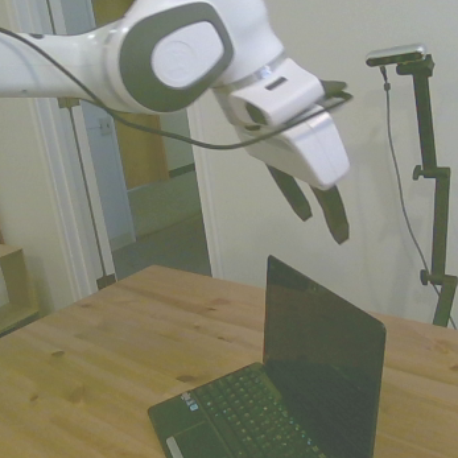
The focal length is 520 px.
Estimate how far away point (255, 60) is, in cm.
50.8
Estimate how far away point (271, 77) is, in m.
0.52
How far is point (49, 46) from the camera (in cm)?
51.7
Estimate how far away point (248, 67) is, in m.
0.51
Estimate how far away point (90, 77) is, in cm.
53.9
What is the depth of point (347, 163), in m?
0.51
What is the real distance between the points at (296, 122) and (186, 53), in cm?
12.1
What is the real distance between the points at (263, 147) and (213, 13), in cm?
18.5
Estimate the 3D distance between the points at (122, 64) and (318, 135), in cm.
19.1
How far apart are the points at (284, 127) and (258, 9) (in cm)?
11.4
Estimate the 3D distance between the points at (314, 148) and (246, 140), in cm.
17.3
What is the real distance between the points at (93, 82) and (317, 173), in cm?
24.9
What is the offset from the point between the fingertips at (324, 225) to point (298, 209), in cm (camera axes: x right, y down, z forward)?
-2.7, -1.9, 2.8
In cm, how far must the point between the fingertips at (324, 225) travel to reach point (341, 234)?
4.9
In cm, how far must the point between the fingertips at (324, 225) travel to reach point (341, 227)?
5.2
